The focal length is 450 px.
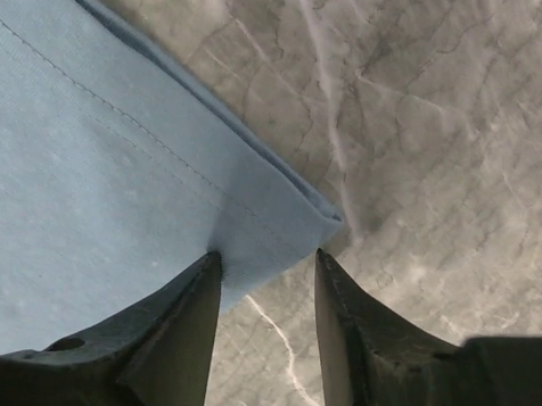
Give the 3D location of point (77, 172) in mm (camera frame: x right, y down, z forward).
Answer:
(-57, -9, 133)

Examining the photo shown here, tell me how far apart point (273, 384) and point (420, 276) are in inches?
3.11

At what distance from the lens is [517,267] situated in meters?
0.157

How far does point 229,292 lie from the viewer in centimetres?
16.0

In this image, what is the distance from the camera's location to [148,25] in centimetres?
11.2

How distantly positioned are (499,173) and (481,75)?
0.033 metres

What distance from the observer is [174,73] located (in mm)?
118

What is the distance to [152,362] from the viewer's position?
0.247 ft

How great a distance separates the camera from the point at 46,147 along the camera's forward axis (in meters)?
0.128

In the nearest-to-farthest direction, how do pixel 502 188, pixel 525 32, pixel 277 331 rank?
pixel 525 32 → pixel 502 188 → pixel 277 331

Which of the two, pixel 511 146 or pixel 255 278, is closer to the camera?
pixel 511 146

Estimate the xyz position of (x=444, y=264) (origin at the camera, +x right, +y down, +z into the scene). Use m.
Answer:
(0.061, 0.022, 0.155)

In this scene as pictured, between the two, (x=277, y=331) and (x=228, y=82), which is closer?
(x=228, y=82)

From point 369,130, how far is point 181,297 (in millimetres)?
69

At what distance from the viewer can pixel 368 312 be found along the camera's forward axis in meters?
0.092

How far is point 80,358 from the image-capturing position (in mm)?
64

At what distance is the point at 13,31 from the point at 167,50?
0.125 feet

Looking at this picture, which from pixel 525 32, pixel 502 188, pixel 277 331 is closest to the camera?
pixel 525 32

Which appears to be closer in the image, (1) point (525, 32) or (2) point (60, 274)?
(1) point (525, 32)

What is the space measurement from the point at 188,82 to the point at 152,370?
0.245 ft

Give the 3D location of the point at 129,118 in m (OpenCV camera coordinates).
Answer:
(-0.039, -0.023, 0.125)

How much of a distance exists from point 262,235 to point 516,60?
0.089m

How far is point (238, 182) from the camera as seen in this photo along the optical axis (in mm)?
136
